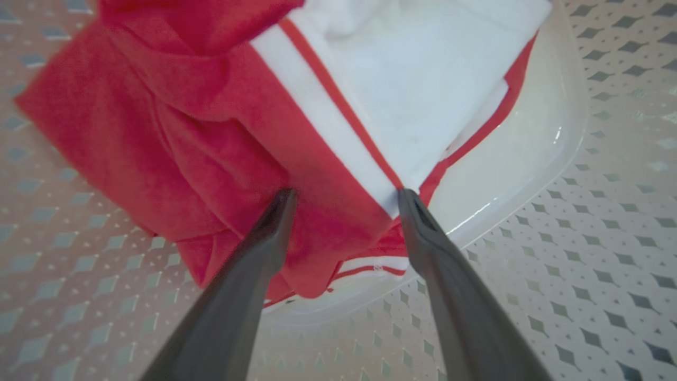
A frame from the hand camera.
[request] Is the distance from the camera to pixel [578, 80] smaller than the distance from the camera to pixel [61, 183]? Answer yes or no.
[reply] No.
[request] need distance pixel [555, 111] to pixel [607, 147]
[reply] Around 35 millimetres.
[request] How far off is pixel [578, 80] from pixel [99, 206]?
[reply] Around 258 millimetres.
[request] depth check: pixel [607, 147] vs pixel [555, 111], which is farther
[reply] Pixel [555, 111].
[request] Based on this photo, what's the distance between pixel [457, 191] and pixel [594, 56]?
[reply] Around 101 millimetres.
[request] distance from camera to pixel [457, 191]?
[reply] Around 168 millimetres.
